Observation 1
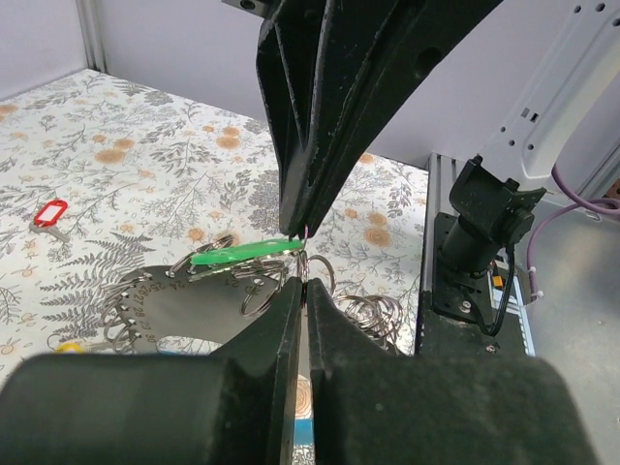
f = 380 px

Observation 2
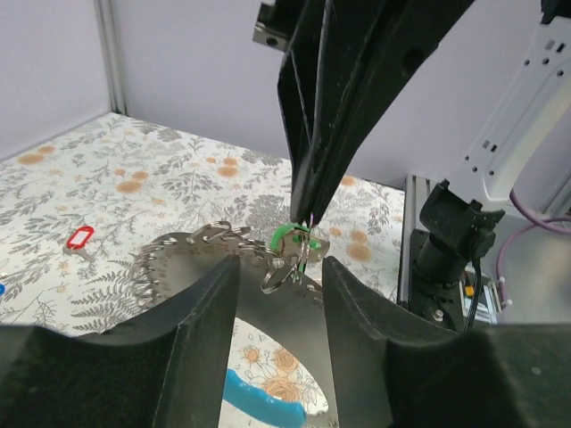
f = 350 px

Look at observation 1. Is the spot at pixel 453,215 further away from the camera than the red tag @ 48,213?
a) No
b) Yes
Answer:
b) Yes
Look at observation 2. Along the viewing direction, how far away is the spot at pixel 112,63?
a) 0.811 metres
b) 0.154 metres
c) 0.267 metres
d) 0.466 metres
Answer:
a) 0.811 metres
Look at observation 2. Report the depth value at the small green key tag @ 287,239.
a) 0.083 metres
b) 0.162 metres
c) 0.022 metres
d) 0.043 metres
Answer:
b) 0.162 metres
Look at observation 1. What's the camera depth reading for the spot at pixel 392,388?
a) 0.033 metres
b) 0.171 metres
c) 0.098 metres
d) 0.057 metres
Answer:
a) 0.033 metres
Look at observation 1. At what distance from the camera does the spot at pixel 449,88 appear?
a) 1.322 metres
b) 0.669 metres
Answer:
b) 0.669 metres
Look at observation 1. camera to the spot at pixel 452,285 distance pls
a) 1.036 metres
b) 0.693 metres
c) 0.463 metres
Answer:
c) 0.463 metres
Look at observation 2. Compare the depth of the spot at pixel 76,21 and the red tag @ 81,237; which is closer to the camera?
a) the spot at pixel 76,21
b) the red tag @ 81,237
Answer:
b) the red tag @ 81,237
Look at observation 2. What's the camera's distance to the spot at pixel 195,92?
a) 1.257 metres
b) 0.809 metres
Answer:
b) 0.809 metres
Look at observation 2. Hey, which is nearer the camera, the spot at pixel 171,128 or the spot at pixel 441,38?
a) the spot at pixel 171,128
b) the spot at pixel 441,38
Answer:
b) the spot at pixel 441,38
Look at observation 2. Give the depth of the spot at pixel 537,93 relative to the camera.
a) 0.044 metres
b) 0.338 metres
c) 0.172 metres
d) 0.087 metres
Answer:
b) 0.338 metres
